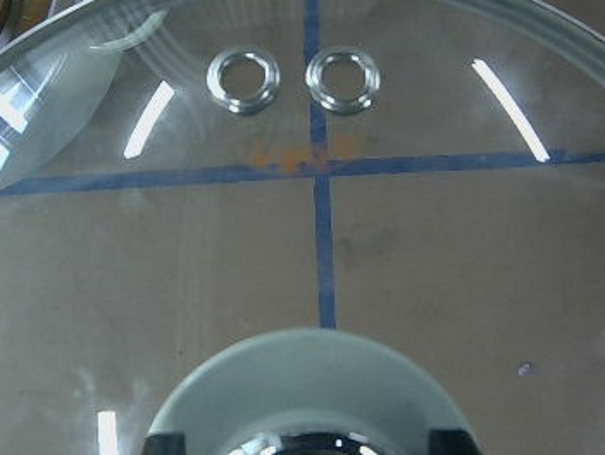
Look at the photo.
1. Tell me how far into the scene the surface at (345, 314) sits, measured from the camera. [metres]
approx. 0.486 m
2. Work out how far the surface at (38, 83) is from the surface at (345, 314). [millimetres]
approx. 313 mm
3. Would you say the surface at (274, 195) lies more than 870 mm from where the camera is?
nope
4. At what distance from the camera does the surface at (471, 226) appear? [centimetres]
approx. 48.8 cm
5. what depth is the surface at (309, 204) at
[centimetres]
approx. 47.7 cm
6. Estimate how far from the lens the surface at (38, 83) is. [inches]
approx. 7.9 in
